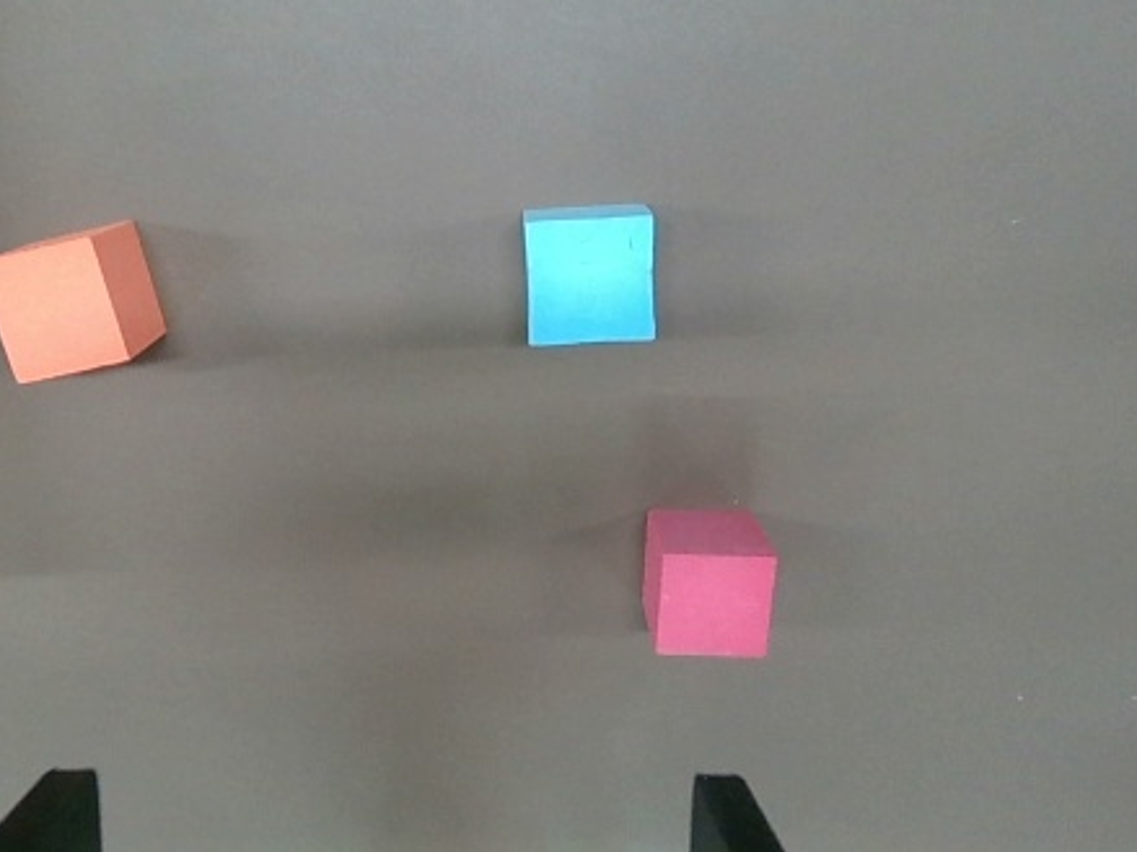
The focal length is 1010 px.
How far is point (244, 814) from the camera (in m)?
0.647
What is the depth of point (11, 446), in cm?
57.0
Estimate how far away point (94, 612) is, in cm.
60.3
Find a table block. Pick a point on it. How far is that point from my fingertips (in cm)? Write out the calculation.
Where the fingertips would meet: pixel (401, 797), depth ≈ 16.4 cm
Table block: pixel (710, 563), depth ≈ 51.2 cm
Ahead = object depth − fingertip depth = 51.2 − 16.4 = 34.8 cm
Right of the fingertips ≈ 13.6 cm
Down from the fingertips ≈ 1.2 cm
Distance = √(ahead² + right² + down²) = √(34.8² + 13.6² + 1.2²) = 37.4 cm
